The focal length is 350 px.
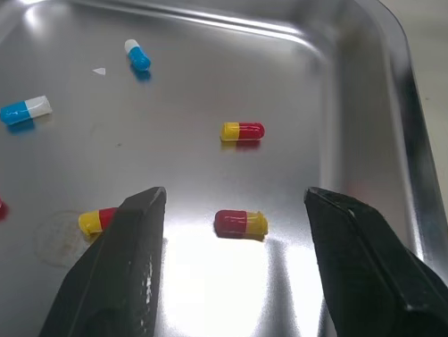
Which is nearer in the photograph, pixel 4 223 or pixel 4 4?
pixel 4 223

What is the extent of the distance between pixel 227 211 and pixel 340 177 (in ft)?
0.143

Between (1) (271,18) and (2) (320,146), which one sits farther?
(1) (271,18)

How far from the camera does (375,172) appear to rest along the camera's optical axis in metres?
0.122

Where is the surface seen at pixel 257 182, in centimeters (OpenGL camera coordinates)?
(1.2, -0.5, -13.0)

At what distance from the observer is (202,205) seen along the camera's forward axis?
0.402 ft

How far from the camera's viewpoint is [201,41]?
0.173 meters

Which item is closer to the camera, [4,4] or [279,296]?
[279,296]

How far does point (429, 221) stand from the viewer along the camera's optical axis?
100 mm

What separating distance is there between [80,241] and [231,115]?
77mm

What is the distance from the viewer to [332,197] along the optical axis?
102mm

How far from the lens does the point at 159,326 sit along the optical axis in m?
0.100

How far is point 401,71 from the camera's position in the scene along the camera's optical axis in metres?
0.138

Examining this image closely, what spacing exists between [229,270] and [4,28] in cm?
15.5

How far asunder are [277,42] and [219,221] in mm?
107

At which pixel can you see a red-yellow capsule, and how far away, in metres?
(240,221), 0.116 metres

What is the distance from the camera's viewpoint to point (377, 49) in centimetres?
15.0

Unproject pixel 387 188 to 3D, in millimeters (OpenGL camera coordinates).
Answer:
(53, -7, -114)
